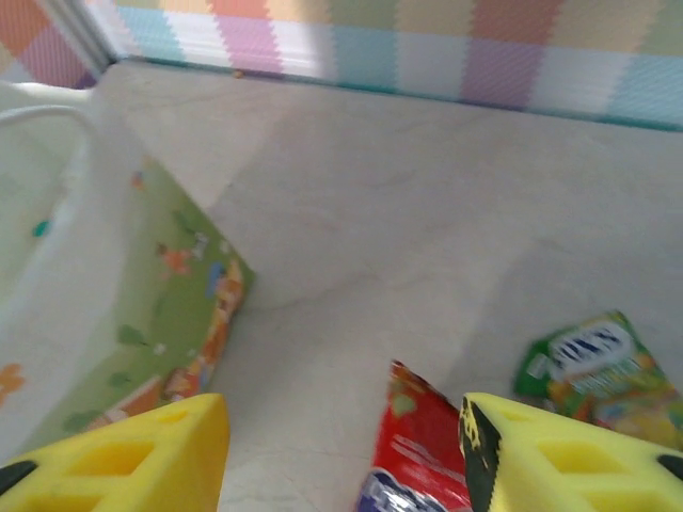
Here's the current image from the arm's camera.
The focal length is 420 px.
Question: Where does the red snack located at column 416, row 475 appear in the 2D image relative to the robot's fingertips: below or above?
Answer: below

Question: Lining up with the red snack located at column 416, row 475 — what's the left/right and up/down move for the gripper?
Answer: right: 2.1 inches, down: 7.5 inches

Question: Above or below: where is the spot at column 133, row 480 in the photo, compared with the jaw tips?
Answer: below

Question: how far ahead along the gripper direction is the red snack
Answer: 4.9 inches

